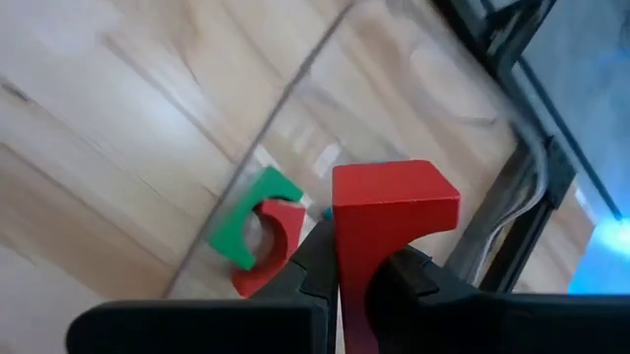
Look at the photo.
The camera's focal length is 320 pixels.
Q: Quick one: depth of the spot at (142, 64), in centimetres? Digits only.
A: 19.7
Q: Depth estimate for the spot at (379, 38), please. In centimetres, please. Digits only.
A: 27.8
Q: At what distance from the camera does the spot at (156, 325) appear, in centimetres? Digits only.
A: 3.6
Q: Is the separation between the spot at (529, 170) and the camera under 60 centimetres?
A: Yes
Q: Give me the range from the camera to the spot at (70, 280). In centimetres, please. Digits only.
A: 18.0
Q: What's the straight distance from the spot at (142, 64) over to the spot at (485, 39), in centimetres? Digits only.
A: 30.4
